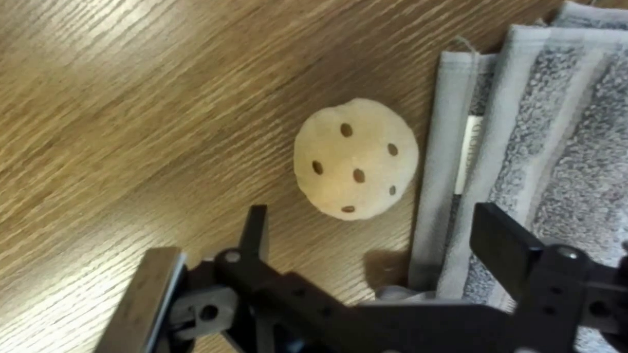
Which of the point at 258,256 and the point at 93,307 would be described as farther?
the point at 93,307

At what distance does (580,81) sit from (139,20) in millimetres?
185

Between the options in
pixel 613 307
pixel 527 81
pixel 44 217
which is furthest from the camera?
pixel 44 217

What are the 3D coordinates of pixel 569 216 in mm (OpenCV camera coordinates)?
(126, 20, 189)

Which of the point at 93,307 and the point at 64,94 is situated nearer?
the point at 64,94

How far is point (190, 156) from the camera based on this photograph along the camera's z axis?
0.179 metres

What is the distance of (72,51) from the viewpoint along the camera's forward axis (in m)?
0.159

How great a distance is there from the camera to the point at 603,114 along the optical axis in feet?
0.548

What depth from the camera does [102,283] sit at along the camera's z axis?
0.678ft

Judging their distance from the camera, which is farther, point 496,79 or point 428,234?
point 428,234

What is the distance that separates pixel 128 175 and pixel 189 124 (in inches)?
1.64

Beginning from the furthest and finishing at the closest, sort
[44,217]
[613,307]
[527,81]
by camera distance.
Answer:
[44,217], [527,81], [613,307]

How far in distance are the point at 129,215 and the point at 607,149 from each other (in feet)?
0.761

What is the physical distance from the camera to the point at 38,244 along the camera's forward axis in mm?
196

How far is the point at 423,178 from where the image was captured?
7.39 inches

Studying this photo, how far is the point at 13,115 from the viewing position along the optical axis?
0.553 ft

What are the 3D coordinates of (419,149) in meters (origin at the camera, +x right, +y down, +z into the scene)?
(0.051, -0.013, 0.182)

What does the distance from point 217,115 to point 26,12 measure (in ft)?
0.280

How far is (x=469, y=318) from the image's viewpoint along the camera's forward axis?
8.8 cm

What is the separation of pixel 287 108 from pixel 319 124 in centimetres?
2.5

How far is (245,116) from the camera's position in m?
0.172

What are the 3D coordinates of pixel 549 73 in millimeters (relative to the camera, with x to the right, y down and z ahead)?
(96, -42, 156)

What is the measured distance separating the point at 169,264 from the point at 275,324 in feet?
0.122
